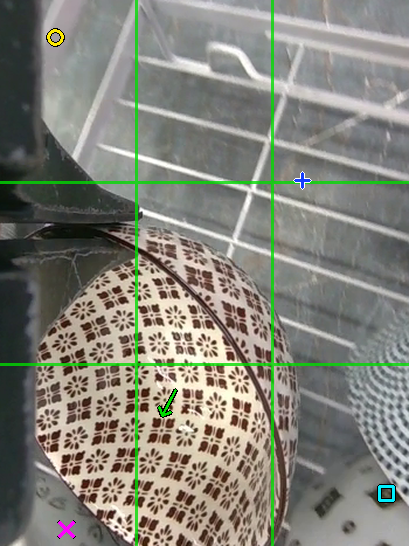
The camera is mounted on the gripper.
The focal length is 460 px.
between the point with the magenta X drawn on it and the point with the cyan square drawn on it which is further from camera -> The point with the magenta X drawn on it.
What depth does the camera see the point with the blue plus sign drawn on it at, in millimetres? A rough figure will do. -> About 257 mm.
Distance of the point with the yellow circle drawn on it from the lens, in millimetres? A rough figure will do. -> About 174 mm.
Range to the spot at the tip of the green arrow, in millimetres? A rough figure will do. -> About 176 mm.
